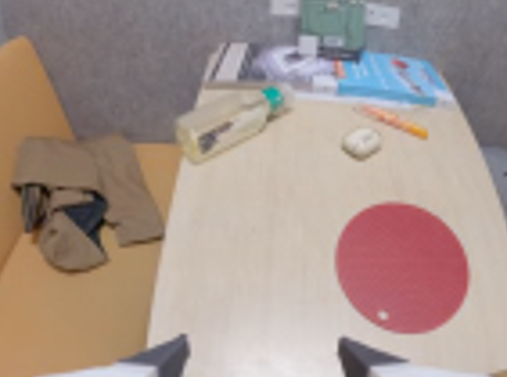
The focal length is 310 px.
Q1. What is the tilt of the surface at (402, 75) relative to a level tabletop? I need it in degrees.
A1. 3

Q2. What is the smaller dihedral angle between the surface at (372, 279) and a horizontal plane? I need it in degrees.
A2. 1

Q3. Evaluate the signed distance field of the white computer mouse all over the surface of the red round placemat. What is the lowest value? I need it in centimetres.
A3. 9.1

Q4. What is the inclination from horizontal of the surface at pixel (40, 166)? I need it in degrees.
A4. 23

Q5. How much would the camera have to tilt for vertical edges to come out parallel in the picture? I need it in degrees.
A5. 47

